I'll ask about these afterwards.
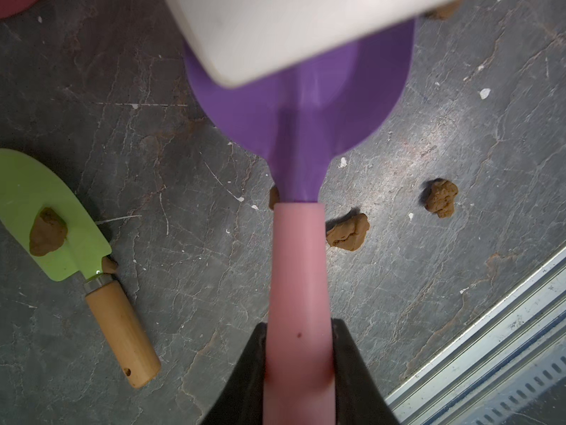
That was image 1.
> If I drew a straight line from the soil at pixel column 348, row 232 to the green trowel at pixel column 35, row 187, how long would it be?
23.5 cm
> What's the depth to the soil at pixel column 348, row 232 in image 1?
18.3 cm
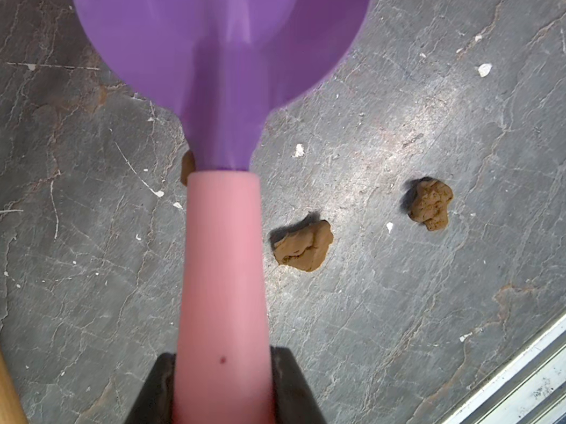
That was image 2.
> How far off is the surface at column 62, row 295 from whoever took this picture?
20.5 cm
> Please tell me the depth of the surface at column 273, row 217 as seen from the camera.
21.7 cm
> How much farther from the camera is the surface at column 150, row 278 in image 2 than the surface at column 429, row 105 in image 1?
4.9 cm
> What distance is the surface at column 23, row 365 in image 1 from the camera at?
24.5 cm
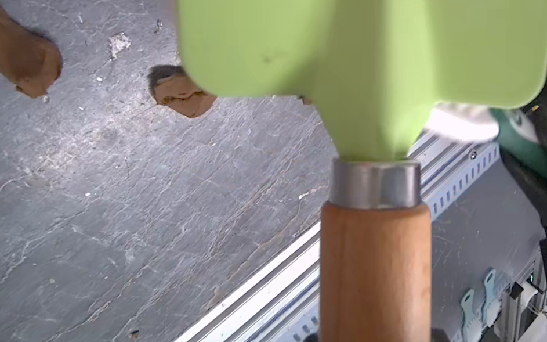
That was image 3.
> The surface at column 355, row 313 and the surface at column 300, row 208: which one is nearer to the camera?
The surface at column 355, row 313
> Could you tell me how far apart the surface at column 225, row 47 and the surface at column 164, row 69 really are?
16.3 cm
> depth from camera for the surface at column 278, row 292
36.0 cm
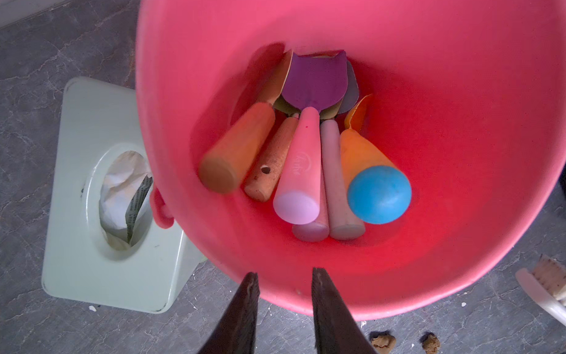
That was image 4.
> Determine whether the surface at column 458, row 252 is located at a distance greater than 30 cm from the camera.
Nope
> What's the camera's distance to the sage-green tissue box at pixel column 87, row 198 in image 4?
16.8 cm
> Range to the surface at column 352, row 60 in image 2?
20.1 cm
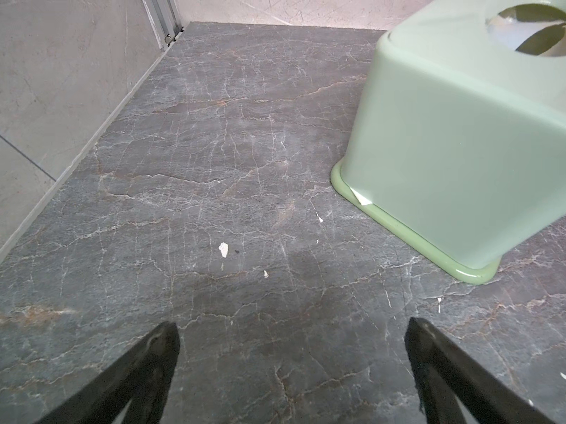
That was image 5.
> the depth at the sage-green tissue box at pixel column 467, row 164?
10.6 cm
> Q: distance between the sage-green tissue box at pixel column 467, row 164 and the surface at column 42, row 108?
35.2 cm
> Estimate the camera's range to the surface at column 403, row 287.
14.6 cm
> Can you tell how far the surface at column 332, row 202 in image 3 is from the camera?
7.3 cm
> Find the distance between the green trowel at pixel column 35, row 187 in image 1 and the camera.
18.7 cm
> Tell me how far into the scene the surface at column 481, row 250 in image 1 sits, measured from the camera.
19.7 cm
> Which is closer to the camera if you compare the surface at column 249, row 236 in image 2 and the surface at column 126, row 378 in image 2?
The surface at column 249, row 236 in image 2
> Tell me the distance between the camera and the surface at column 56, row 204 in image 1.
19.1 cm
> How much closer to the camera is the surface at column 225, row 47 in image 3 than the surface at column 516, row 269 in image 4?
25.0 cm
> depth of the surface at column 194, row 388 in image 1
25.0 cm
